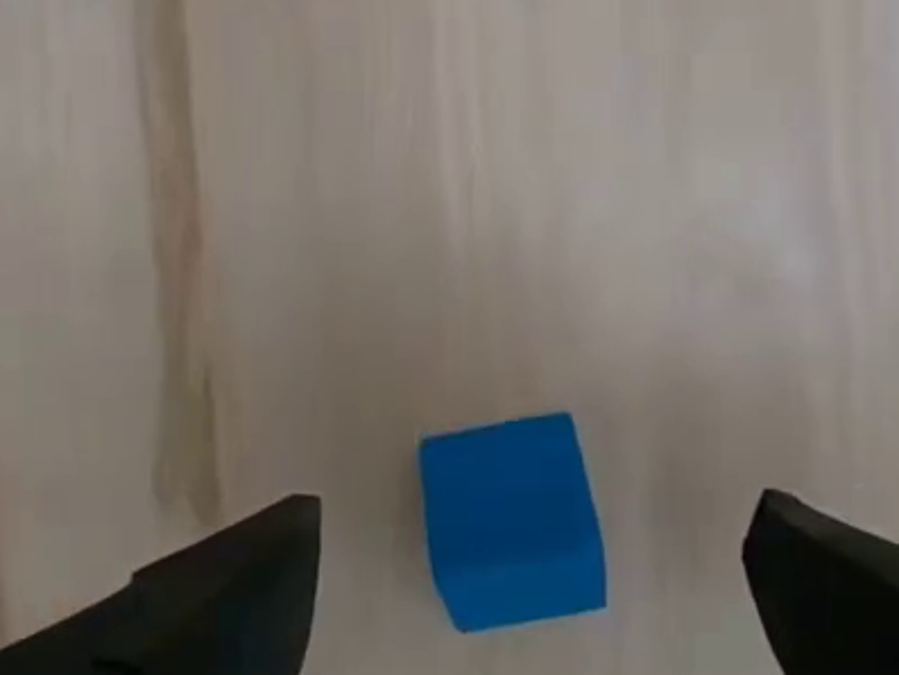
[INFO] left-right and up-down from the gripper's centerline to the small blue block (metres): left: 0.00; down: 0.01
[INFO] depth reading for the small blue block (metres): 0.13
